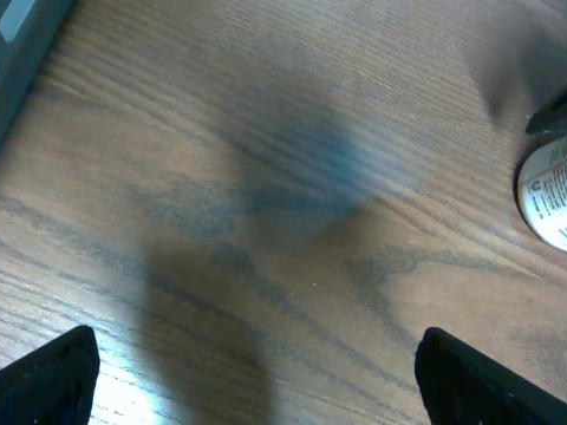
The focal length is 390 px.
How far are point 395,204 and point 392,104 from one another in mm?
60

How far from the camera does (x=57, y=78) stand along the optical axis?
18.8cm

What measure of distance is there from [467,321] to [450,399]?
14.6cm

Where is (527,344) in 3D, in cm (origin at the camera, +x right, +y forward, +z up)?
(13.3, 21.9, -7.2)

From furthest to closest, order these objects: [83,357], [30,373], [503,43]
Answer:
[503,43] > [83,357] > [30,373]

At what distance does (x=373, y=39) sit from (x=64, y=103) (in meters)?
0.18

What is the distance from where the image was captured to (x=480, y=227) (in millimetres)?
227

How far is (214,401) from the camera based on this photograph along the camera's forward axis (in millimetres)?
176

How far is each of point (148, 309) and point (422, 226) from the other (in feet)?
0.50

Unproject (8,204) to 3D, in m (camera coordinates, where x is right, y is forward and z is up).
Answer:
(-0.130, 0.171, 0.004)

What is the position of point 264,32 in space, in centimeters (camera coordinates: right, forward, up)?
(-1.2, 22.0, 10.4)

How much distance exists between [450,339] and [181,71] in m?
0.18

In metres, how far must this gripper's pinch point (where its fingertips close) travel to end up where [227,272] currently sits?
0.10

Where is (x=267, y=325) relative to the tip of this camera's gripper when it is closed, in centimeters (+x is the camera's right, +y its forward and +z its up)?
(0.0, 9.4, -2.2)

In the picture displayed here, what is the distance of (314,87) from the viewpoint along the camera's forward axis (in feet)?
0.72

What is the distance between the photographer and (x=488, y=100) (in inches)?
9.70

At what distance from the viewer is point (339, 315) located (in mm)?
198

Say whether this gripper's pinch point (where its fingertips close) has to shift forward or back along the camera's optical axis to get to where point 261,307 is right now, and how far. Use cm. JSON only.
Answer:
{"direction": "forward", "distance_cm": 9.5}

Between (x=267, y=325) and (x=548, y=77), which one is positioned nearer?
(x=267, y=325)

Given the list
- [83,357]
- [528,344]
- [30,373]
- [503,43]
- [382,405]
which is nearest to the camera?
[30,373]

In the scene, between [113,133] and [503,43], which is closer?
[113,133]

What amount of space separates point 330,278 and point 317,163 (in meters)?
0.06

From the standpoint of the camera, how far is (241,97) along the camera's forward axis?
20.8 cm

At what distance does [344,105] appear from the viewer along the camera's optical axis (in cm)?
22.2

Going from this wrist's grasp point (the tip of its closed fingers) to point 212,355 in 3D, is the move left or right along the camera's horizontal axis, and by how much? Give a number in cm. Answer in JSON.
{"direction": "left", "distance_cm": 2.6}

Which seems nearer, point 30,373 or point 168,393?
point 30,373

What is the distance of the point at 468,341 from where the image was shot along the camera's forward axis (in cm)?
21.1
